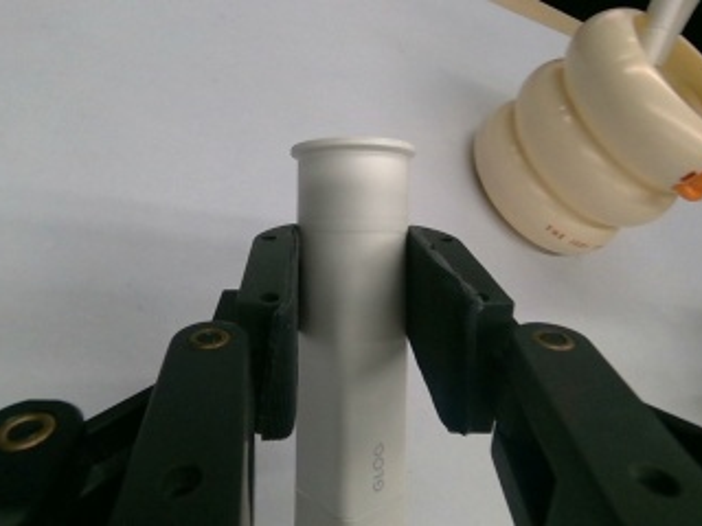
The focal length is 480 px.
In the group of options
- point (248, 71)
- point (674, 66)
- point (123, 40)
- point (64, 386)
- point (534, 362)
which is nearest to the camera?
point (534, 362)

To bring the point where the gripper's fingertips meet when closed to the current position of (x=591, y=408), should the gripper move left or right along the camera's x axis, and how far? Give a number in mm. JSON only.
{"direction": "right", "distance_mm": 26}

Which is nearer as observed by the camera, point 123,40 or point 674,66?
point 123,40

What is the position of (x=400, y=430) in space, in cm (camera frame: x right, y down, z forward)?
(1.0, 3.4, 9.6)

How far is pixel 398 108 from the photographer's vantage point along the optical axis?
10.80 inches

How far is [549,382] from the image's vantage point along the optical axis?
6.3cm

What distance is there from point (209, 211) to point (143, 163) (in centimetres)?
3.0

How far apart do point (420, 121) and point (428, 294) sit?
0.211 meters

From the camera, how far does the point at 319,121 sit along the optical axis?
0.234 meters

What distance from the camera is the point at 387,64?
0.289 m

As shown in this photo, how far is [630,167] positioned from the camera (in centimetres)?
22.6

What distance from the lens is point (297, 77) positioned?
241 mm

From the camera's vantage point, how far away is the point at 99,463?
6.2 centimetres

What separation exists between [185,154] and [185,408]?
0.491ft

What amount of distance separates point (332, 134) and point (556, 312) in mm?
152

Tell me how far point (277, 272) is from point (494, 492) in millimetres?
156

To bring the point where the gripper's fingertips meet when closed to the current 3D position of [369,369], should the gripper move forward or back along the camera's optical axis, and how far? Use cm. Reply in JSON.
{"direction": "back", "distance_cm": 1.8}

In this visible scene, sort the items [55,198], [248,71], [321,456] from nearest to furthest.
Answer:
1. [321,456]
2. [55,198]
3. [248,71]

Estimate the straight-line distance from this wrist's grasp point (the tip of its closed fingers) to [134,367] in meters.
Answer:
0.079

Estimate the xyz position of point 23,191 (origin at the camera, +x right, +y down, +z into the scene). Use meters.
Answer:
(-0.106, -0.023, 0.146)

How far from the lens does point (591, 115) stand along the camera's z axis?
0.224m

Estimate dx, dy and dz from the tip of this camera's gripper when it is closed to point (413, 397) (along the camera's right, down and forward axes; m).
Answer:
(0.022, 0.047, 0.078)

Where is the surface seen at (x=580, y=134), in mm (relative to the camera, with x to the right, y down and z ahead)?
(108, -61, 232)

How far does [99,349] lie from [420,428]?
0.119m

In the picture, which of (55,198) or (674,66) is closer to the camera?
(55,198)

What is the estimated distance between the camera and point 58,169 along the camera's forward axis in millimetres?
155
